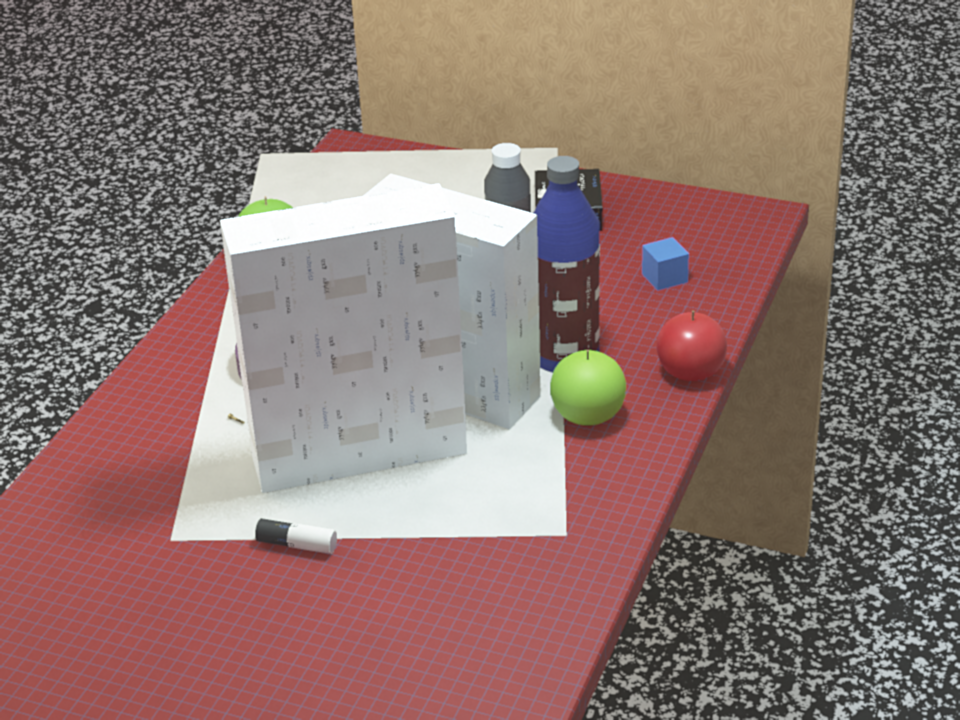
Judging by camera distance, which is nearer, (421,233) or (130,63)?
(421,233)

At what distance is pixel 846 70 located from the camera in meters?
2.125

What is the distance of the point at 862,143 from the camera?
3.451 metres

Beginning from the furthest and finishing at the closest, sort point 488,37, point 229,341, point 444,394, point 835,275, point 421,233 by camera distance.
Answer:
point 835,275 > point 488,37 > point 229,341 > point 444,394 > point 421,233

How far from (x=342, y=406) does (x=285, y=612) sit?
0.663 feet

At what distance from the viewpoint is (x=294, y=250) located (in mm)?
1597

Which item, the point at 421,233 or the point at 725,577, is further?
the point at 725,577

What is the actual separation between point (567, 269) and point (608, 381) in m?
0.117

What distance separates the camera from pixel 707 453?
2.507 m

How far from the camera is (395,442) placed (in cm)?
174.1

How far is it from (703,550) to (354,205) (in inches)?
42.80

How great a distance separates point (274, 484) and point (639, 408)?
359 millimetres

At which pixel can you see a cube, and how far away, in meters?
(665, 263), 1.967 meters

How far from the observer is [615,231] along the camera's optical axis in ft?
6.828

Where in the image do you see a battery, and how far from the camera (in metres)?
(296, 535), 1.658 metres

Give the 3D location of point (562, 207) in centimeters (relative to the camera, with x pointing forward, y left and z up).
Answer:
(177.4, -7.7, 14.3)

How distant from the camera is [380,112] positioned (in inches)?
94.06

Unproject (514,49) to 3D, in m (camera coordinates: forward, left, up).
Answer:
(2.266, -0.041, 0.372)

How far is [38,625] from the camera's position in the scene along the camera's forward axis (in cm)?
160.3
